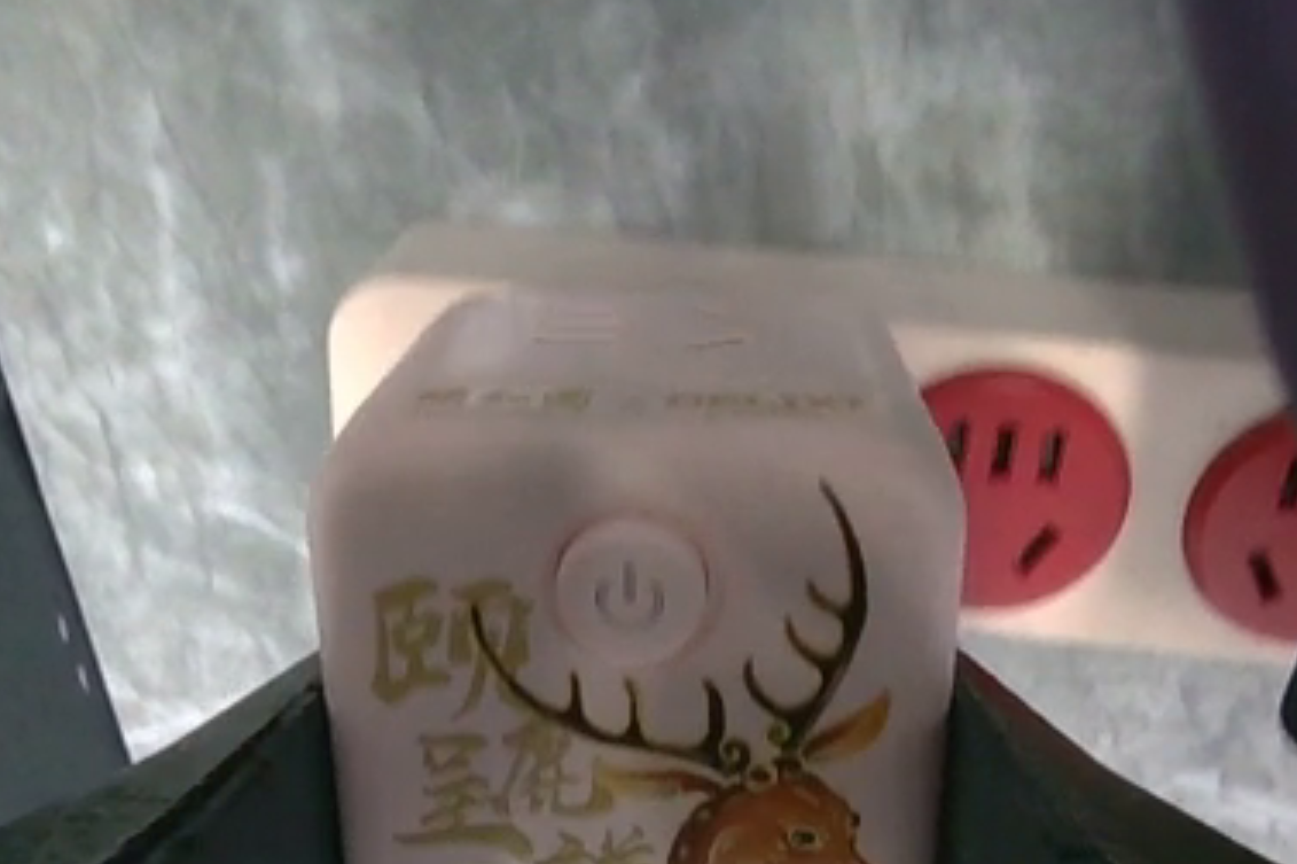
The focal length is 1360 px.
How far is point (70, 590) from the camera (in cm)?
24.4
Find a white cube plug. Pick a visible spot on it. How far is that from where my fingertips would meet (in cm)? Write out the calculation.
Where the fingertips would meet: pixel (645, 670), depth ~ 14.9 cm
White cube plug: pixel (600, 820), depth ~ 12.1 cm
Ahead = object depth - fingertip depth = 12.1 - 14.9 = -2.8 cm
Right of the fingertips ~ -0.3 cm
Down from the fingertips ~ 1.0 cm
Total distance = sqrt(ahead**2 + right**2 + down**2) = sqrt((-2.8)**2 + (-0.3)**2 + 1.0**2) = 3.0 cm
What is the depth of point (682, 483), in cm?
11.2
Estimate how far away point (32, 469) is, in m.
0.234
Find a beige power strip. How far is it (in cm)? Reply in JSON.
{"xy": [1081, 373], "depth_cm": 17.6}
